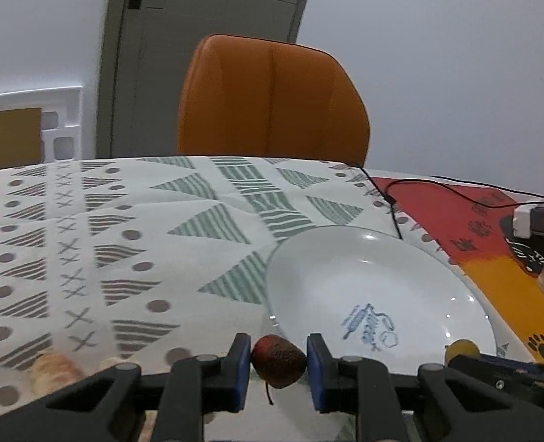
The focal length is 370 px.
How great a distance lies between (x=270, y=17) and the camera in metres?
1.531

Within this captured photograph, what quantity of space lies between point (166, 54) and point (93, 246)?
1.398m

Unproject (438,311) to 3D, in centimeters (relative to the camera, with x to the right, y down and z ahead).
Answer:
(15.6, 8.3, 31.4)

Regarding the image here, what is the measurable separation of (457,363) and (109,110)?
1.636 m

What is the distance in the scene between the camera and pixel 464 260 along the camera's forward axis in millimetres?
452

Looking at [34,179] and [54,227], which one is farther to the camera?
[34,179]

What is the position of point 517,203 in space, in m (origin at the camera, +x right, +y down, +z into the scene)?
(0.593, -0.056, 0.752)

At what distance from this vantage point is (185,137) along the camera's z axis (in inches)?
25.23

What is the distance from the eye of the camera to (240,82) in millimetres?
718

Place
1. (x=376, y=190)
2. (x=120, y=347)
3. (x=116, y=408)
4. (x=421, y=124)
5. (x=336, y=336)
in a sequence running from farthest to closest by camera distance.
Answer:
1. (x=421, y=124)
2. (x=376, y=190)
3. (x=336, y=336)
4. (x=120, y=347)
5. (x=116, y=408)

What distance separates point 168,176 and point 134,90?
1254mm

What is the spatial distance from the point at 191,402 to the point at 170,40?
1.632m

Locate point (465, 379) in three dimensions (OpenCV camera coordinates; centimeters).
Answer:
(5.2, 4.2, 8.3)

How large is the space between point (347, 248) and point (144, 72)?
1.438 metres

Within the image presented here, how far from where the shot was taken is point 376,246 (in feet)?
1.156

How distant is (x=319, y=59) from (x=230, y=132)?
298 millimetres

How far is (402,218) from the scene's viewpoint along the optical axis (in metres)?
0.466

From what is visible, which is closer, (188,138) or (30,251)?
(30,251)

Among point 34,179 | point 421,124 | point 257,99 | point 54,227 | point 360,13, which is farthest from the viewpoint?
point 360,13

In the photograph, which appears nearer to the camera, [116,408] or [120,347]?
[116,408]

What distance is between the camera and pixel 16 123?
124.4cm

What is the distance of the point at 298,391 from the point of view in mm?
230

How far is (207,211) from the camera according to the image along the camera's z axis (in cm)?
38.7
